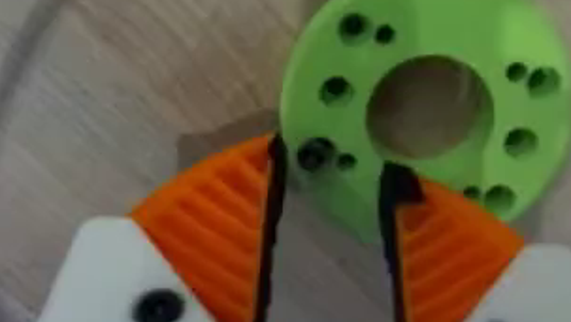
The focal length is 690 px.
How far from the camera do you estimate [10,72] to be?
221mm

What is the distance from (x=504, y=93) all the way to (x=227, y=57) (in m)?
0.087

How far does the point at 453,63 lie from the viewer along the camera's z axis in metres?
0.212

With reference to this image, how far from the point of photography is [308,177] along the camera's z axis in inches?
7.89

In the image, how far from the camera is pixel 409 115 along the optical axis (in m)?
0.218

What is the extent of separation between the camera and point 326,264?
0.239 metres

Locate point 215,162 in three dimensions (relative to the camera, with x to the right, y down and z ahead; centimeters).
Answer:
(-1.8, 0.0, 18.0)

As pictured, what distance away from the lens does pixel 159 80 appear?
22.0 centimetres

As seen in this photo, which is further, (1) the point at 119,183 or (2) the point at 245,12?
(1) the point at 119,183

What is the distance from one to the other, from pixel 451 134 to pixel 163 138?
0.093 meters

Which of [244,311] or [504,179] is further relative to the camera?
[504,179]

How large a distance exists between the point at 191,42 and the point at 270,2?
28 mm

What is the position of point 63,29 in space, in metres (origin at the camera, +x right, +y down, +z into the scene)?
(-0.069, -0.041, 0.216)

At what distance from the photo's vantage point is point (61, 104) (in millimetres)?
224

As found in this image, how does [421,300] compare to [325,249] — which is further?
[325,249]

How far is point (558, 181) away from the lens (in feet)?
0.742

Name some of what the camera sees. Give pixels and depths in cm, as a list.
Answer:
- lime-green disc [430,93]: 21.5 cm

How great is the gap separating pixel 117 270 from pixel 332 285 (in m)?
0.105
